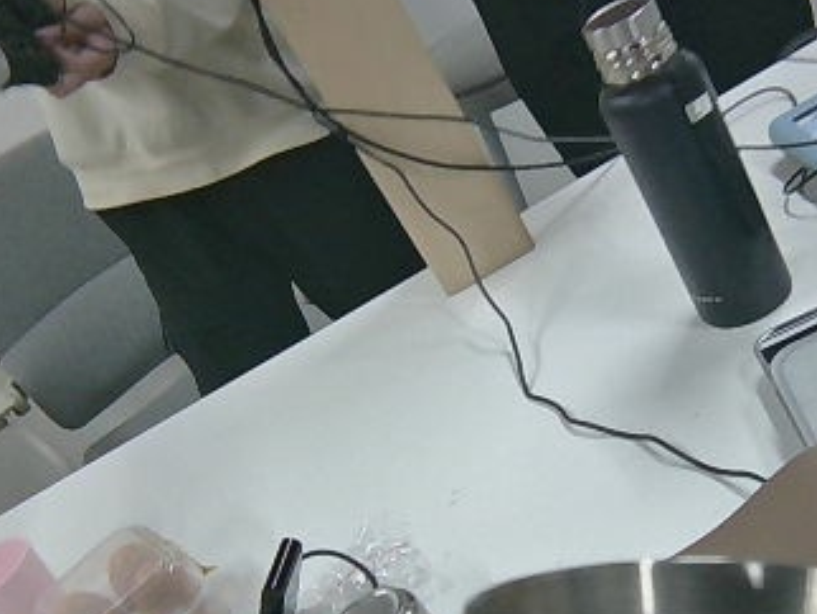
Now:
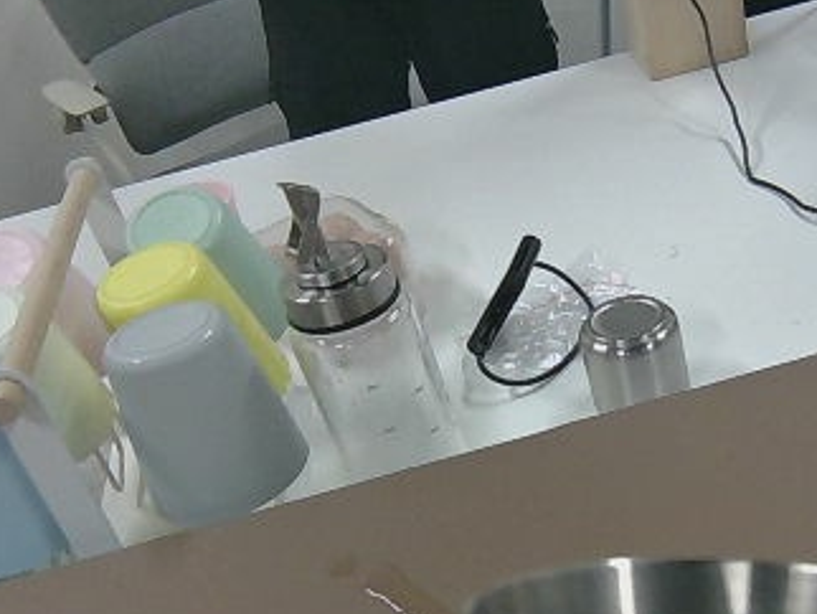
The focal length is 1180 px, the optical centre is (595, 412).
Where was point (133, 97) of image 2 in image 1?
[50, 381]
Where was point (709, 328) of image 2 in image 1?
[480, 583]
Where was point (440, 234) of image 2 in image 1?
[253, 520]
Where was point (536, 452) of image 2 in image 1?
out of view
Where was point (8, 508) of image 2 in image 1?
out of view
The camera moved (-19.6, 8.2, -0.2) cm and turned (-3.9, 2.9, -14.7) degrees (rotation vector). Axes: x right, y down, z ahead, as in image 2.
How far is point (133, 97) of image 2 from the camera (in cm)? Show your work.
In image 1: (50, 381)
Lens distortion: small
Without the rotation = (50, 381) rotated by (3.9, -2.9, 14.7) degrees = (9, 149)
Disparity in x = 9 - 133 = -124 px
Pixels from centre = 9 - 595 = -586 px
Depth = (focal length * move right - pixels from centre * move ahead) / disparity = (1180 * (-19.6) - (-586) * (-0.2)) / (-124) = (-23128 - 117.2) / (-124) = -23245.2 / (-124) = 187.5 cm
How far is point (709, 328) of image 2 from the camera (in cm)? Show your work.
In image 1: (480, 583)
Lens distortion: small
Without the rotation = (480, 583) rotated by (3.9, -2.9, 14.7) degrees = (391, 461)
Disparity in x = 391 - 709 = -318 px
Pixels from centre = 391 - 595 = -204 px
Depth = (focal length * move right - pixels from centre * move ahead) / disparity = (1180 * (-19.6) - (-204) * (-0.2)) / (-318) = (-23128 - 40.8) / (-318) = -23168.8 / (-318) = 72.9 cm
